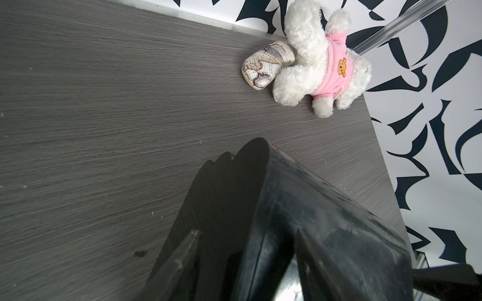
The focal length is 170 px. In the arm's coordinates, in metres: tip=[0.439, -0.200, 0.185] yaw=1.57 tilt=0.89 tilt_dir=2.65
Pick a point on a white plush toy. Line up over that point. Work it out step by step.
White plush toy: at (330, 73)
Going straight down, the gripper lands at: (245, 240)
Gap right in the image ≈ 0.278 m
Gap up in the image ≈ 0.274 m
Image right, in the arm's axes = (cos(yaw), sin(yaw)) = (cos(1.57), sin(1.57)) = (0.001, 1.000)
Image up, in the arm's axes = (-sin(yaw), cos(yaw)) = (-1.000, 0.001)
Move = gap right * image right + gap up * image up = 0.278 * (0.001, 1.000) + 0.274 * (-1.000, 0.001) = (-0.274, 0.278) m
Goal = tip + move = (0.439, -0.200) + (-0.274, 0.278) = (0.165, 0.078) m
Length of the move = sqrt((-0.274)^2 + 0.278^2) = 0.390 m
Lined up already (within 0.02 m)? 0.390 >= 0.02, so no
